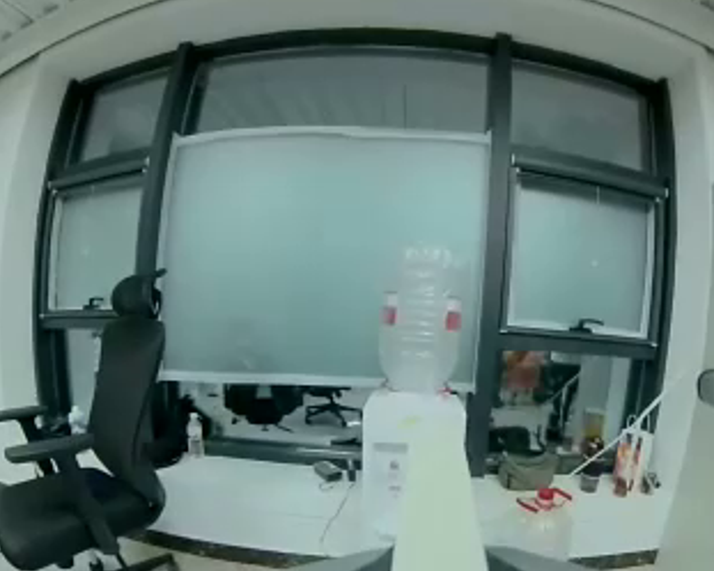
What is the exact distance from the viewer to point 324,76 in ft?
5.87

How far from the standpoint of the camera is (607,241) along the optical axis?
1.44m

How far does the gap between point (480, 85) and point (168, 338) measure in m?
2.04

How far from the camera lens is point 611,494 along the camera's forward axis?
1.06 m

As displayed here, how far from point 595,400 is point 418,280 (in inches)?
48.94

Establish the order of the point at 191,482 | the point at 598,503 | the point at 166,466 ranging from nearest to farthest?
the point at 598,503 → the point at 191,482 → the point at 166,466

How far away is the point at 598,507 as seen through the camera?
1014 millimetres

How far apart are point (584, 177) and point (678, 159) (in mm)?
584

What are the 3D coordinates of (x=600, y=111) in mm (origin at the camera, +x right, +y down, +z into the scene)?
(1236, -1032, 1576)

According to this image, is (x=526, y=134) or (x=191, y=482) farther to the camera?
(x=526, y=134)

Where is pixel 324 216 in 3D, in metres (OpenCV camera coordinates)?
(-0.152, -0.323, 1.689)

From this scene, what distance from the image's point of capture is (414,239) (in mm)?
1610

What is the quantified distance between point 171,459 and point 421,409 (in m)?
1.35

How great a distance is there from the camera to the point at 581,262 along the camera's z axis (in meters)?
1.45

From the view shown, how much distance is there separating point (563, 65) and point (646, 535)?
2460 millimetres

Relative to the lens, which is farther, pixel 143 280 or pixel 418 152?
pixel 418 152

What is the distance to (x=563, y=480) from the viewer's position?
1218 mm

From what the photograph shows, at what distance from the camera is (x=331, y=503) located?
1202 millimetres

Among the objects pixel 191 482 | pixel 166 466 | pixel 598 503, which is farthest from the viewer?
pixel 166 466

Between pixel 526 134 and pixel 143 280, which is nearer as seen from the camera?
pixel 143 280

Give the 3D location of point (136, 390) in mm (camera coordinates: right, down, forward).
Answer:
(-710, 294, 1014)

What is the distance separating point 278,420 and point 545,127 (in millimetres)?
2044

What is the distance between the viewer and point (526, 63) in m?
1.66
